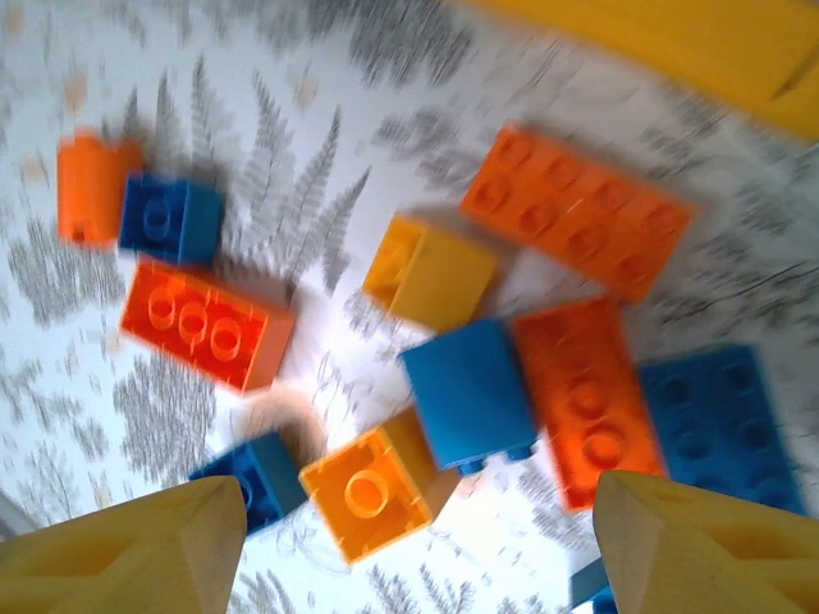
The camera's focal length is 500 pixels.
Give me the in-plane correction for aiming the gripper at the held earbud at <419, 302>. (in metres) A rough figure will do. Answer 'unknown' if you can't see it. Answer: unknown
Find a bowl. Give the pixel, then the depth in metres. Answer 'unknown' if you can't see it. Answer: unknown
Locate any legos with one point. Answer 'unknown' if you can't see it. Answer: <576, 211>
